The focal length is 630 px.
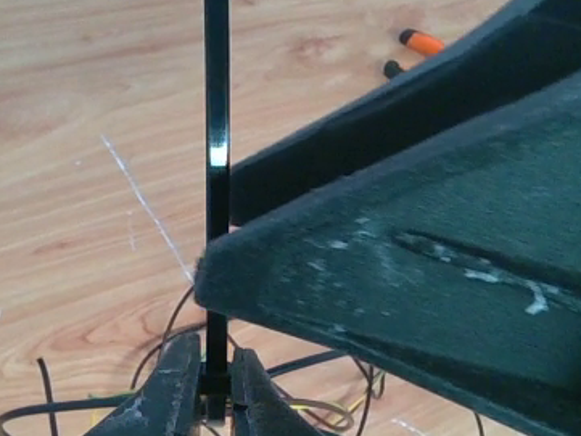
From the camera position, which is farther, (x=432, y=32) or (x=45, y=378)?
(x=432, y=32)

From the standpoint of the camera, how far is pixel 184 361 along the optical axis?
12.6 centimetres

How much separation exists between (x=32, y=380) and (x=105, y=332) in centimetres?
5.5

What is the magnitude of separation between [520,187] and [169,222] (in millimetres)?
370

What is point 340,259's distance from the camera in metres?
0.11

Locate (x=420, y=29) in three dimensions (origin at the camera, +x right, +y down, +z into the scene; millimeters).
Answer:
(120, -175, 626)

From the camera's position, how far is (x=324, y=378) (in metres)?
0.44

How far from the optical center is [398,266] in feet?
0.35

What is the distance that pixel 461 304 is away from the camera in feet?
0.36

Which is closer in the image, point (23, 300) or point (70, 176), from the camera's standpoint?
point (23, 300)

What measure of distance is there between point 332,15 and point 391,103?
0.48m

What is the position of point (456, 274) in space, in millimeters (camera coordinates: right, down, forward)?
(27, 10, 107)

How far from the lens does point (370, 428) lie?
1.419 feet

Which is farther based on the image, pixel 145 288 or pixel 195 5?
pixel 195 5

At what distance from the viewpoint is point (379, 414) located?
43.9cm

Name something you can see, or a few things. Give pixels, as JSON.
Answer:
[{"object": "wires", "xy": [333, 409]}, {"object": "tie", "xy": [214, 95]}]

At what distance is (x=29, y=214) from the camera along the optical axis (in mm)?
417
